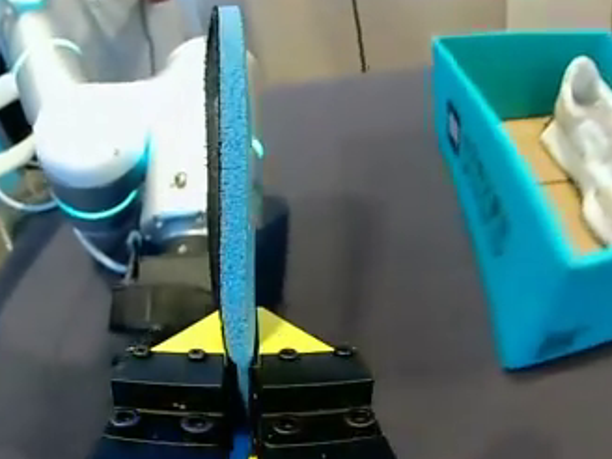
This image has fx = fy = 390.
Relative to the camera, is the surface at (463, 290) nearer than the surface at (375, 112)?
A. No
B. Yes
B.
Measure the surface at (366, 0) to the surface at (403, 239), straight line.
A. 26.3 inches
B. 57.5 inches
B.
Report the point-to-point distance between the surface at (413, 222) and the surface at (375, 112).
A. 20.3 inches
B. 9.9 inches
B.
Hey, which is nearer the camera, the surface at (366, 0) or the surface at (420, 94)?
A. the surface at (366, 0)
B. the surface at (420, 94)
B.
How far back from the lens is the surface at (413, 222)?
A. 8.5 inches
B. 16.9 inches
B.
